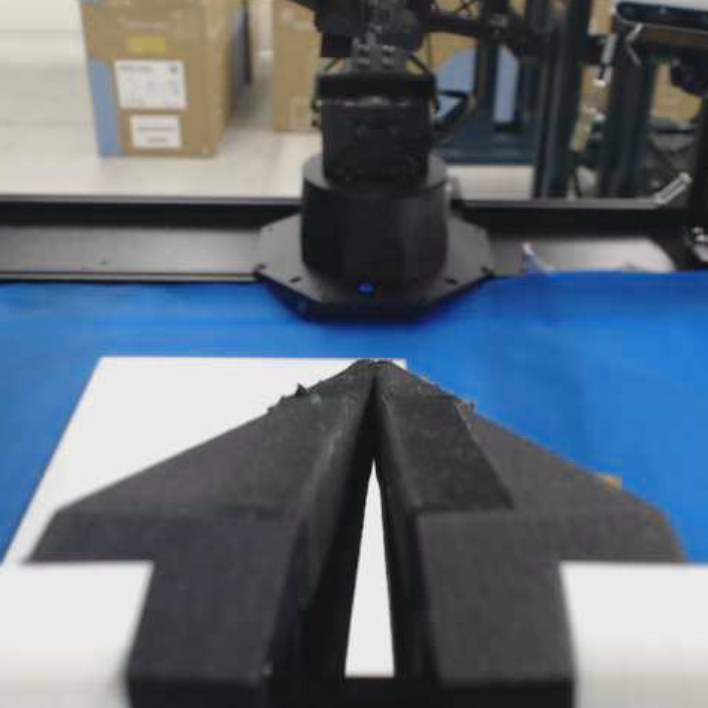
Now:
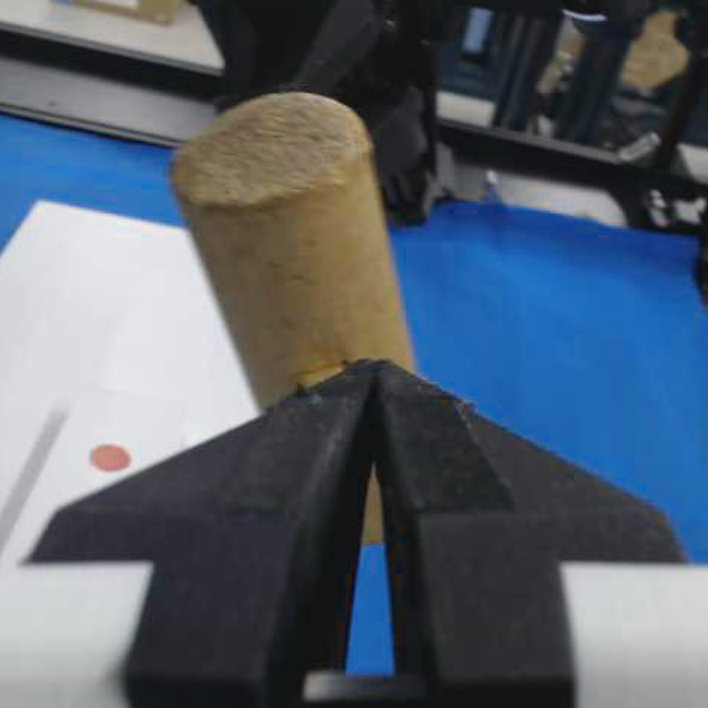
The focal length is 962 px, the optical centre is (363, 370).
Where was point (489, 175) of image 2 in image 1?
[525, 247]
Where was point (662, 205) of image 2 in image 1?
[705, 240]
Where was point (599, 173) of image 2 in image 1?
[638, 222]
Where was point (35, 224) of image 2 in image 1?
[101, 377]
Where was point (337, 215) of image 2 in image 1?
moved
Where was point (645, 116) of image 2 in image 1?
[689, 148]
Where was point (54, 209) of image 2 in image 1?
[117, 362]
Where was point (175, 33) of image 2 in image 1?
[220, 163]
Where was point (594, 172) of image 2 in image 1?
[634, 221]
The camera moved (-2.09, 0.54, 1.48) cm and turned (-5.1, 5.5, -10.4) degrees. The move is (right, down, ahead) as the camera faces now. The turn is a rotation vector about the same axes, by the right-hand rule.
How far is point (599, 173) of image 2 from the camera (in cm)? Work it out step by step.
In image 1: (638, 222)
Lens distortion: small
Corrected for the turn = (638, 222) rotated by (5.1, -5.5, 10.4) degrees = (574, 182)
Parallax in x = 574 - 599 = -25 px
Pixels from centre = 574 - 363 = 211 px
Depth = (focal length * move right - pixels from centre * move ahead) / parallax = (962 * (-2.09) - 211 * 1.48) / (-25) = (-2010.58 - 312.28) / (-25) = -2322.86 / (-25) = 92.9 cm
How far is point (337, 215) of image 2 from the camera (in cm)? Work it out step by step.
In image 1: it moved, so can't triangulate
Depth ~ 19.1 cm
